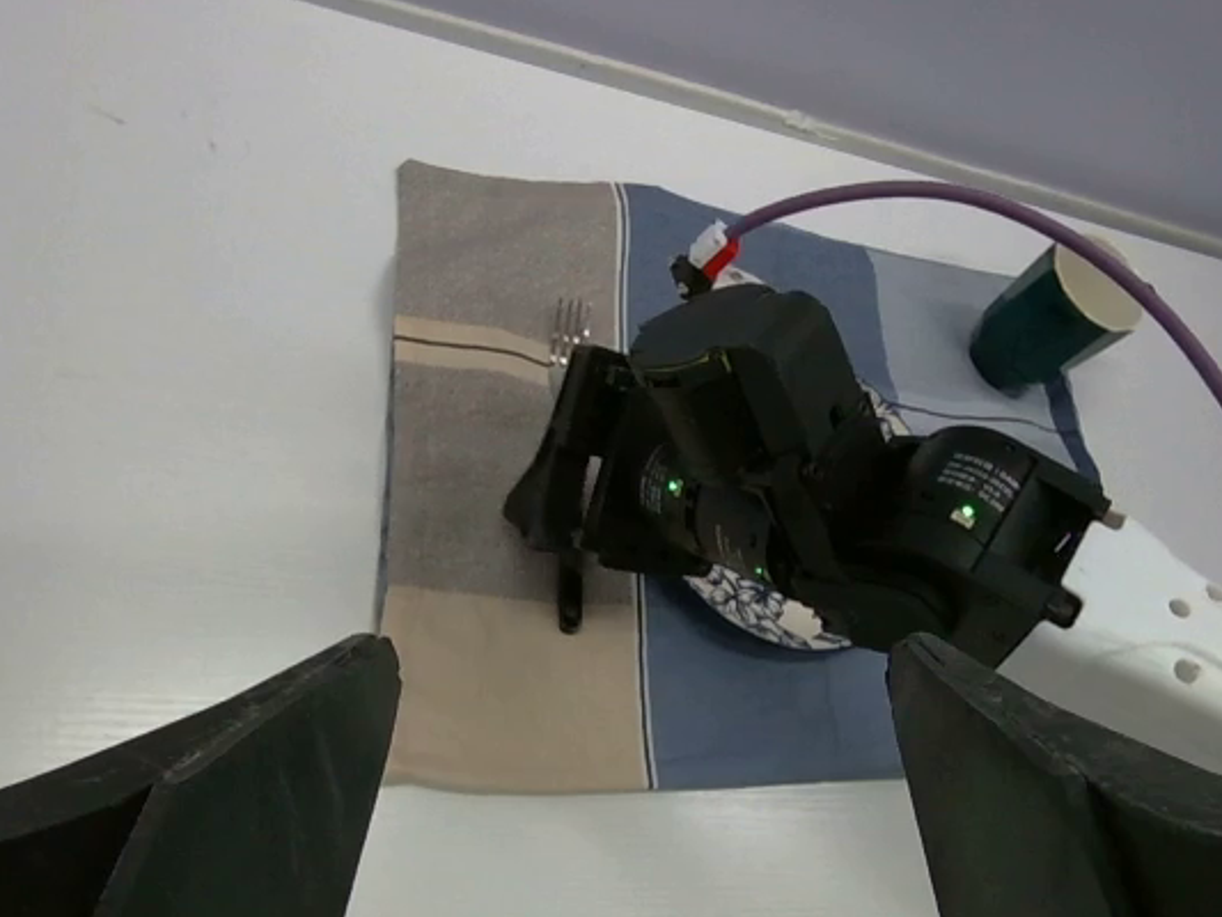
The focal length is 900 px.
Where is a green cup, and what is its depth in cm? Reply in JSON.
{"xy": [1062, 312], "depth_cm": 61.2}
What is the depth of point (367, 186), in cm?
56.1
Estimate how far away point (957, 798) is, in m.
0.118
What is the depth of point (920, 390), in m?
0.665
